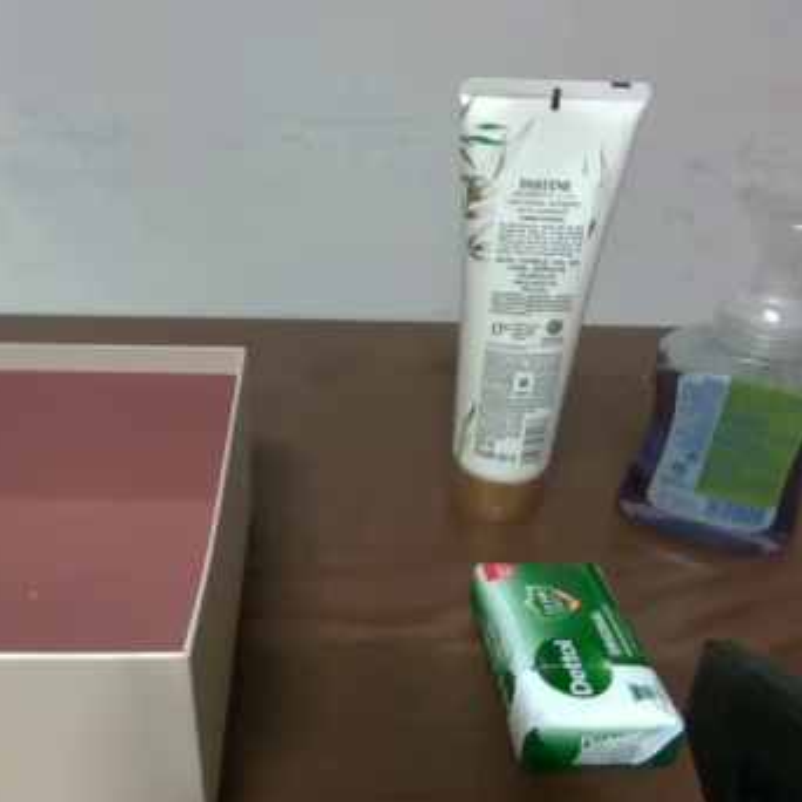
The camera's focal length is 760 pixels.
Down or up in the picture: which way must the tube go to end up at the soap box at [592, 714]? down
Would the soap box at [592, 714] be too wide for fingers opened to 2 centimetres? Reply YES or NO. YES
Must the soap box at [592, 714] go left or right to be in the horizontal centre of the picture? left
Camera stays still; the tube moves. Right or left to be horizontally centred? left
